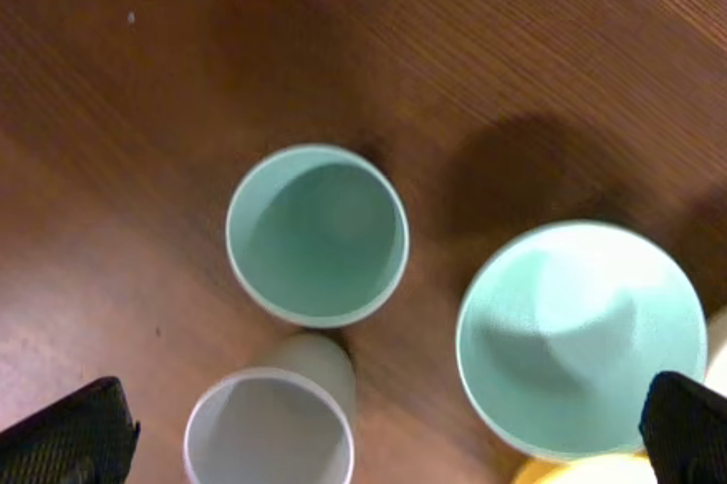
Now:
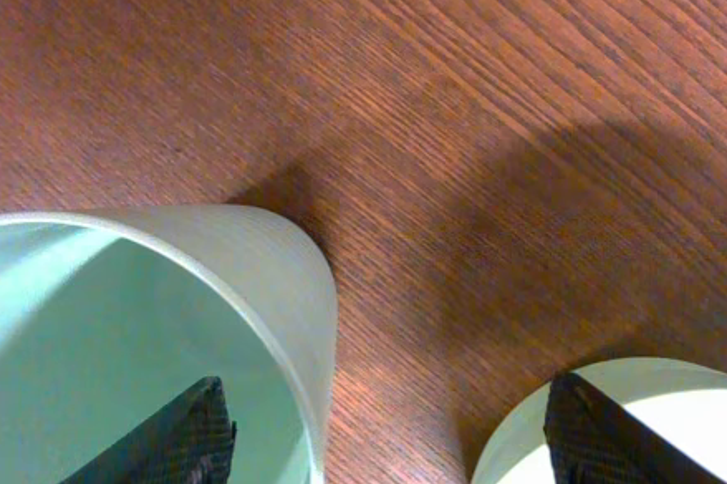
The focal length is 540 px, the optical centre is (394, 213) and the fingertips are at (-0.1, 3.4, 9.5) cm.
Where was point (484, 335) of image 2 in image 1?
[472, 231]
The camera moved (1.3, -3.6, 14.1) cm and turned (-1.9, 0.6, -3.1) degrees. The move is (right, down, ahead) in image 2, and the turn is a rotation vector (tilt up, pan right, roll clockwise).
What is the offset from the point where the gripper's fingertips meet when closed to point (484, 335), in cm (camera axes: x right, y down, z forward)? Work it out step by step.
Same point in image 1: (472, 231)
Lens distortion: small
With the camera's turn undone = (472, 231) rotated by (1.9, -0.6, 3.1) degrees = (466, 217)
Disparity in y = 217 - 335 = -118 px
Pixels from centre = 217 - 213 = 4 px
Depth = (focal length * move down - pixels from centre * move ahead) / disparity = (540 * (-3.6) - 4 * 14.1) / (-118) = (-1944 - 56.4) / (-118) = -2000.4 / (-118) = 17.0 cm
Right of the camera = (x - centre x) * depth / focal length = (484 - 394) * 17.0 / 540 = 2.8 cm
Down from the camera = (y - centre y) * depth / focal length = (335 - 213) * 17.0 / 540 = 3.8 cm
From the fingertips = (right, down, depth) - fingertips = (2.8, 3.8, 17.0) - (-0.1, 3.4, 9.5) = (2.9, 0.4, 7.5) cm
Is that point where the fingertips would close? no
